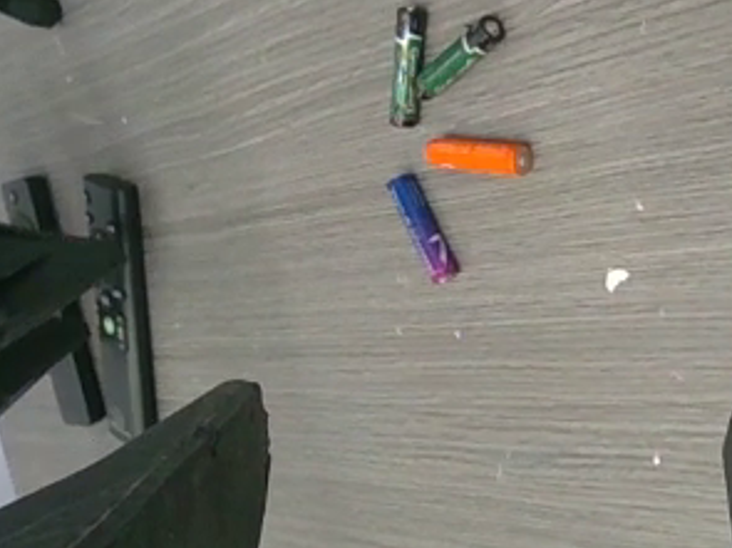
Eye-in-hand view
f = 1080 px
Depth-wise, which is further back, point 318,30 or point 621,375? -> point 318,30
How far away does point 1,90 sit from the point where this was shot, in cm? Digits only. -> 66.9
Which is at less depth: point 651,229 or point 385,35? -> point 651,229
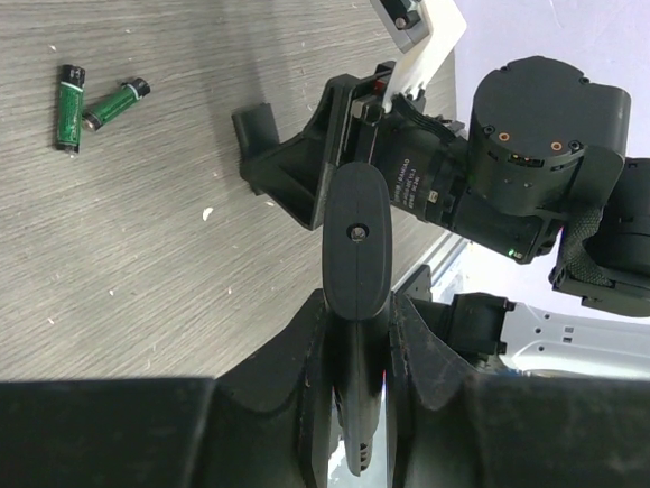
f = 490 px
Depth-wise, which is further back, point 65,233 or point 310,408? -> point 65,233
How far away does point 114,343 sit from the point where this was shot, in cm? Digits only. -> 29.3
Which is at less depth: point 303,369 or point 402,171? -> point 303,369
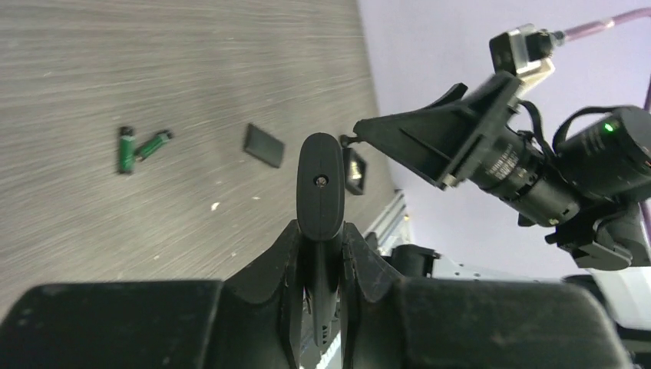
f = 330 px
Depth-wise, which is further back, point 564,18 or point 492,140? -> point 564,18
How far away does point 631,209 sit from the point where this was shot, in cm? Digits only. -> 27.6
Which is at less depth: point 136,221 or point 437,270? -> point 136,221
